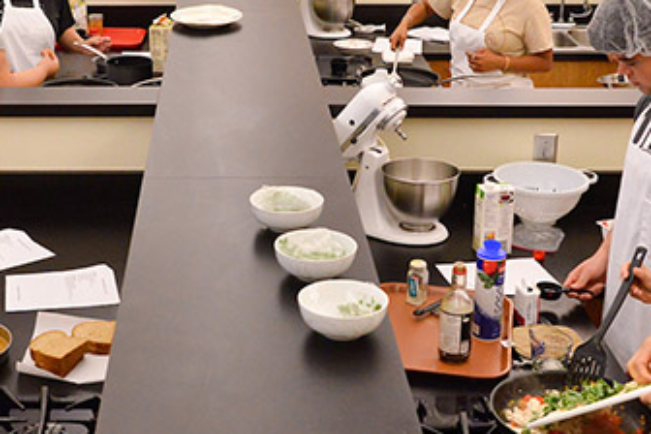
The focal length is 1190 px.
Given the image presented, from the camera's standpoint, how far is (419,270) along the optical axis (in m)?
2.78

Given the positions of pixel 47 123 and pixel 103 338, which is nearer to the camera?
pixel 103 338

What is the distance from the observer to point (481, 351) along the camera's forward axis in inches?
104

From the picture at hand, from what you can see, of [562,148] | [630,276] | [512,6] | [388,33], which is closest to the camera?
[630,276]

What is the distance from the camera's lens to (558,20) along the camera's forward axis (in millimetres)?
6192

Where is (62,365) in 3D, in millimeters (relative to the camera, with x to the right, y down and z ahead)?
(-561, 317, 2519)

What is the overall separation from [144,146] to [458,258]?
0.98 m

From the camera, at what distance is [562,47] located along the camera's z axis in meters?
5.84

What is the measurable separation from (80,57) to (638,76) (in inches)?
118

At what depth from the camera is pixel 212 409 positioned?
5.84ft

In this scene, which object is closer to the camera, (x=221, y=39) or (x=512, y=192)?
(x=512, y=192)

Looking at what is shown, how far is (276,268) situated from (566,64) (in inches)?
142

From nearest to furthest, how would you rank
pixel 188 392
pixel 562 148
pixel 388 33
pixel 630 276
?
pixel 188 392 → pixel 630 276 → pixel 562 148 → pixel 388 33

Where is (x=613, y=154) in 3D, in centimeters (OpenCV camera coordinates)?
(85, -19, 359)

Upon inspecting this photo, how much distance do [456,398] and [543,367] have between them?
0.19 m

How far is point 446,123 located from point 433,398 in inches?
46.2

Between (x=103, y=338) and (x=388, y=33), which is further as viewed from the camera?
(x=388, y=33)

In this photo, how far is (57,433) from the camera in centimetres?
227

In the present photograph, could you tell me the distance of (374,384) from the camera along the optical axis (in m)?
1.90

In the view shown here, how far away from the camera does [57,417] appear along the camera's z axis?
240 cm

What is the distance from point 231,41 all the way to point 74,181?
2.27ft

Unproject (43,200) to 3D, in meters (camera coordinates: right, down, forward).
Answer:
(-0.84, -0.05, 3.48)

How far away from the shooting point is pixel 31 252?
317cm
